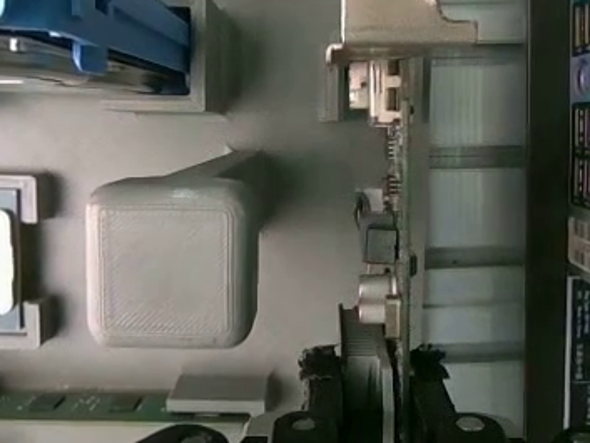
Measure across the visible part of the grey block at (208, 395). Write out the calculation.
Actual size ~ 3.6 cm
Endpoints: (169, 395), (268, 395)
Size in the image = 268 - 169 = 99 px
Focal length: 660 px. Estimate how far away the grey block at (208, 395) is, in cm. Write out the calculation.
Distance from the camera = focal length * actual size / size in the image = 660 * 3.6 / 99 = 24.0 cm
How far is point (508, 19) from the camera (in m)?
0.252
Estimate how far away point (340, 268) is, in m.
0.256
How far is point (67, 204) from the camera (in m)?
0.251
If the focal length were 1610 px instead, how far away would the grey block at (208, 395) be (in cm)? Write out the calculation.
Distance from the camera = focal length * actual size / size in the image = 1610 * 3.6 / 99 = 58.5 cm
